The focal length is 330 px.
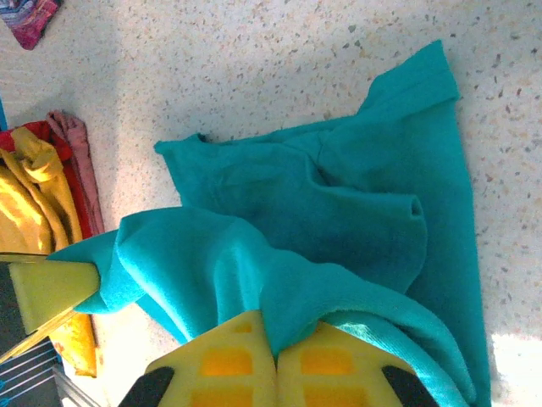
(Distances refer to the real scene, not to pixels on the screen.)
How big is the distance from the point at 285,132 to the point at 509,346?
0.550ft

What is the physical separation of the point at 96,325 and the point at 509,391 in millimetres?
498

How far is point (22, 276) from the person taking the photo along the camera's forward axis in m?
0.15

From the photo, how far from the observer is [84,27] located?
33.8 centimetres

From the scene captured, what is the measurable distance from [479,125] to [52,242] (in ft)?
1.37

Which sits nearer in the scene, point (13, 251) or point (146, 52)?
point (146, 52)

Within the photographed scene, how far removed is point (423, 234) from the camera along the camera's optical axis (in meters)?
0.17

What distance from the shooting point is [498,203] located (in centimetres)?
15.4

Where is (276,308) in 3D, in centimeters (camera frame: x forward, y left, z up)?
(8.1, -0.1, -2.5)

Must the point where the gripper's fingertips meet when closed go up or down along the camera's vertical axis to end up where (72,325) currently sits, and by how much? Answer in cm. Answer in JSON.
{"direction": "down", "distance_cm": 13.5}

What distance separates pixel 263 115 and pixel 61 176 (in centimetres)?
26.2

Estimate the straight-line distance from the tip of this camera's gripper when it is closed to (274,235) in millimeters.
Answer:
131

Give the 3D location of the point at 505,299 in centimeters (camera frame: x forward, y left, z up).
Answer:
(16.0, -11.4, -4.5)

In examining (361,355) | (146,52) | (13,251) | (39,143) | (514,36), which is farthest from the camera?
(13,251)

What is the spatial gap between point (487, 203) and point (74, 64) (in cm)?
41.5

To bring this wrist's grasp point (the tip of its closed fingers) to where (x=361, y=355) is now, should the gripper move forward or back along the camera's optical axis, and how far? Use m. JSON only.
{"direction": "back", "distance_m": 0.026}

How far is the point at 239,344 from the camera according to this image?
72 millimetres

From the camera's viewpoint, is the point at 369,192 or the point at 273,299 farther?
the point at 369,192

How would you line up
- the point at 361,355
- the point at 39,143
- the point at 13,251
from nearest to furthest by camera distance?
1. the point at 361,355
2. the point at 39,143
3. the point at 13,251

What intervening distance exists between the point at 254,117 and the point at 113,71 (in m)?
0.18

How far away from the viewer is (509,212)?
15.2 centimetres

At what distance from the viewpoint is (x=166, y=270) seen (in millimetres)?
144

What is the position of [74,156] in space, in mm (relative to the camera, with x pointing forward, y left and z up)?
(374, 224, 57)

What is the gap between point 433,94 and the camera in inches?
6.06

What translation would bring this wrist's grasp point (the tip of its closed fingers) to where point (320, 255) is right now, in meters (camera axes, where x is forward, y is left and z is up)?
(0.108, -0.028, 0.005)

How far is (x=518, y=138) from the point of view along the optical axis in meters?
0.14
